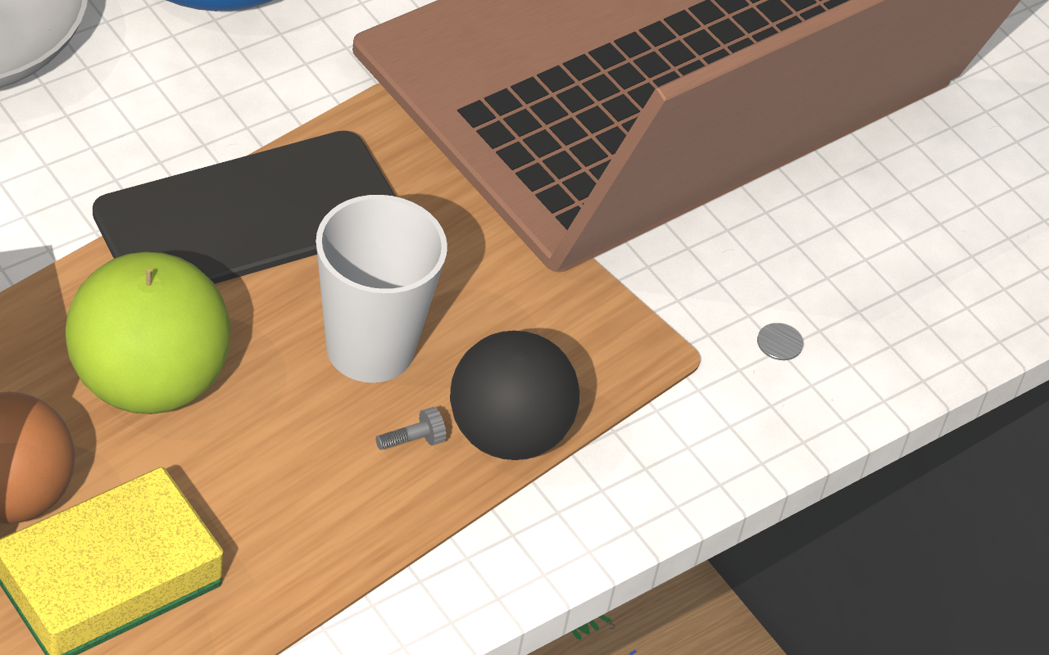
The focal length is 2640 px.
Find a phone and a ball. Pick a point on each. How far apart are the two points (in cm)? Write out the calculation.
Phone: pixel (242, 206), depth ~ 145.4 cm
Ball: pixel (515, 395), depth ~ 132.6 cm
Offset across the image ~ 18.1 cm
Depth offset = 145.4 - 132.6 = 12.8 cm
Total distance = sqrt(offset across the image**2 + depth offset**2) = sqrt(18.1**2 + 12.8**2) = 22.2 cm
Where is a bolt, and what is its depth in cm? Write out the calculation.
Pixel: (424, 428)
Edge pixels: (376, 442), (443, 422)
Size in the image = sqrt((443 - 376)**2 + (442 - 422)**2) = 70 px
True size ~ 3.6 cm
Depth = focal length * true size / size in the image = 2640 * 3.6 / 70 = 135.8 cm
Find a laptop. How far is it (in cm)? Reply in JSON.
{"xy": [698, 132], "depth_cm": 137.2}
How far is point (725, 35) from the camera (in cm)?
157.9
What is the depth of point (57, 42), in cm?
150.6
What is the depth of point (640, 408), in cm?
140.9
